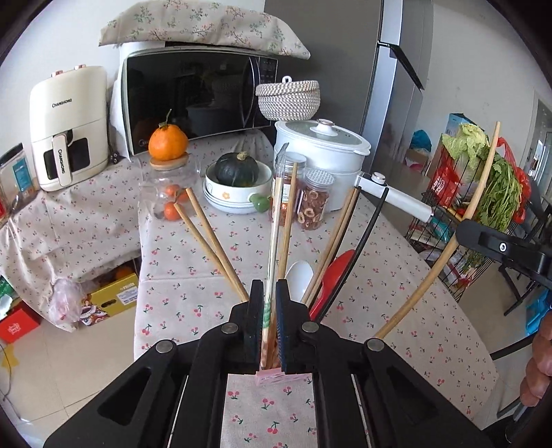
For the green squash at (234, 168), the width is 9.7 cm.
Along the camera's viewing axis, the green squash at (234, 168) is 42.7 cm out.
